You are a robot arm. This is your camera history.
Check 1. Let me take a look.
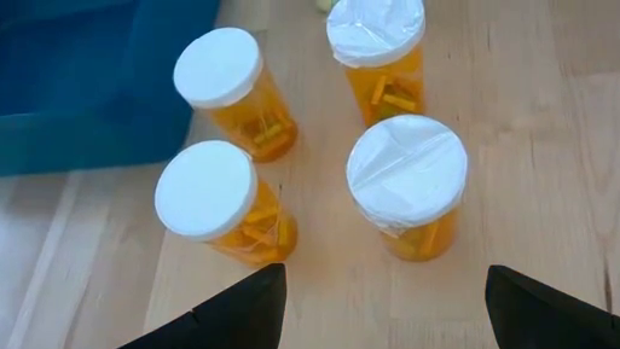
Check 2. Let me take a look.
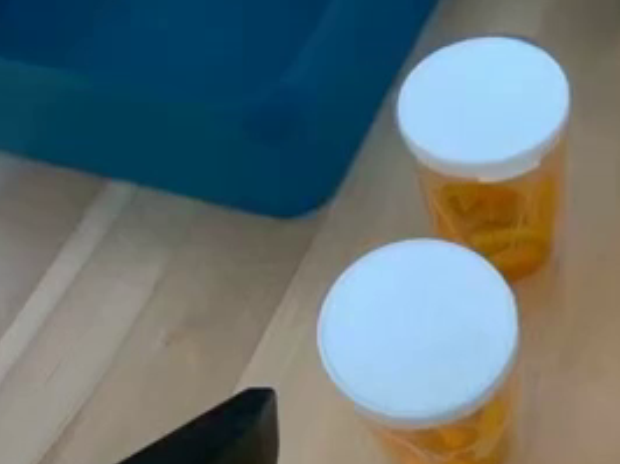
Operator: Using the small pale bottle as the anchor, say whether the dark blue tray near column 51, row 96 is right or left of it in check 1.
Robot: Left.
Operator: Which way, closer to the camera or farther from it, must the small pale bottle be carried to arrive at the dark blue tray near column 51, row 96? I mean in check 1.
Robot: Farther.
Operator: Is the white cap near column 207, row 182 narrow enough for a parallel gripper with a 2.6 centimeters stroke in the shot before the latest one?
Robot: No.
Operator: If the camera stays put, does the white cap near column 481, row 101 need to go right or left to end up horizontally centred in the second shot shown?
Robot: Left.
